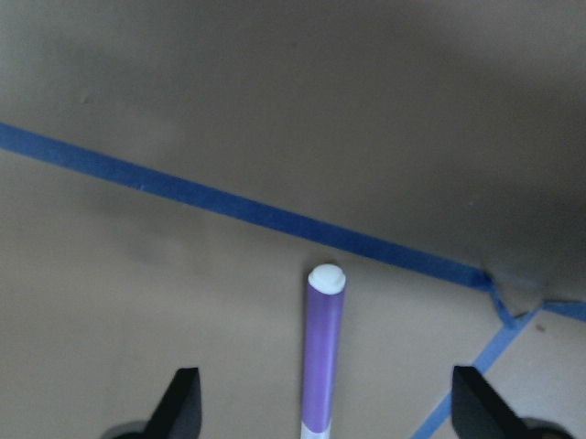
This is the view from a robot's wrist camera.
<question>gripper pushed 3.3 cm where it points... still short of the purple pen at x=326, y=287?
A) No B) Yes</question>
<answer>A)</answer>
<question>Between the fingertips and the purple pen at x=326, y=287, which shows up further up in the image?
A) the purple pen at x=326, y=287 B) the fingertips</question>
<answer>A)</answer>
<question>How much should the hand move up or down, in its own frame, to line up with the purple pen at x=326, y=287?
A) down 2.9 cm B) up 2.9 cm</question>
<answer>B)</answer>
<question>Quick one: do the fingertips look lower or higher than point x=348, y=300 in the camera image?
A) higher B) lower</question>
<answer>B)</answer>
